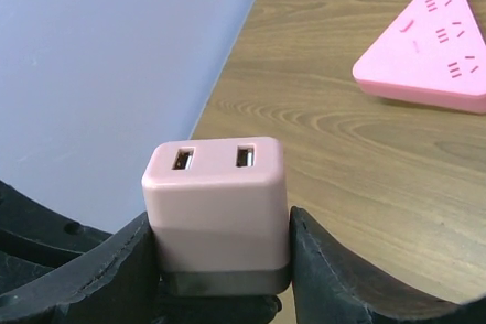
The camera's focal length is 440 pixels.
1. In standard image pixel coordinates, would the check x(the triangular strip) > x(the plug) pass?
yes
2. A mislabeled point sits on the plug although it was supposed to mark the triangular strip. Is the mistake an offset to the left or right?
left
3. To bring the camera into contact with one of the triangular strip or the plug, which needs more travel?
the triangular strip
